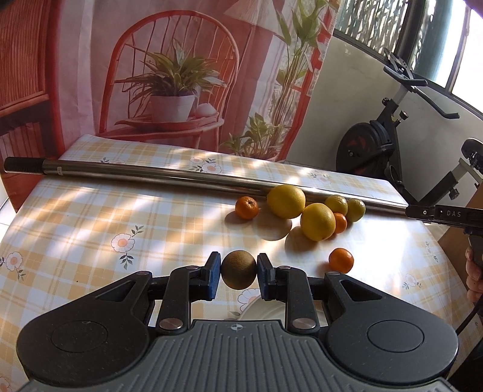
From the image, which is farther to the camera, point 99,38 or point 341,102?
point 341,102

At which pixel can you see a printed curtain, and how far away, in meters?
(169,69), 0.496 meters

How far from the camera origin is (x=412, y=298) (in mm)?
277

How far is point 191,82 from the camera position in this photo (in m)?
0.56

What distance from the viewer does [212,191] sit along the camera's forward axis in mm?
372

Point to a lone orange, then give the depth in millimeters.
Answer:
(341,260), 285 millimeters

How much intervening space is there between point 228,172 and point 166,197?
140 mm

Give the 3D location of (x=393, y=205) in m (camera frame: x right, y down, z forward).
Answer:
(0.380, 0.003, 0.454)

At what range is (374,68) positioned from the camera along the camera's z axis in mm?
1133

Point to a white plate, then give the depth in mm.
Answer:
(262, 309), 217 mm

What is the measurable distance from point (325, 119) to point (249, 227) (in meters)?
1.35

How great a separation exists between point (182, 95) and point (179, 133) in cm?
12.4

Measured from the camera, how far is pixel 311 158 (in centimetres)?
156.9

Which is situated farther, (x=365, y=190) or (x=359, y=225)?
(x=365, y=190)

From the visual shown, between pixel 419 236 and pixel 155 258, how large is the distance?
0.58m

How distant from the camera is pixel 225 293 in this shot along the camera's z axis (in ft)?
0.79

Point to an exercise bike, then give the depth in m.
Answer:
(380, 145), 1.047 m

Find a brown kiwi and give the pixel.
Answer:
[238,269]

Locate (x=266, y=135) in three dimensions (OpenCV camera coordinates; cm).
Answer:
(12.4, -29.6, 93.5)

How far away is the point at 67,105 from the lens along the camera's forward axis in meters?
0.37

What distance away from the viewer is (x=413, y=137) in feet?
3.48

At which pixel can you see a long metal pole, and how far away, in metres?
(151, 172), 0.337 metres

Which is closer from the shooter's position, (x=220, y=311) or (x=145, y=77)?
(x=220, y=311)
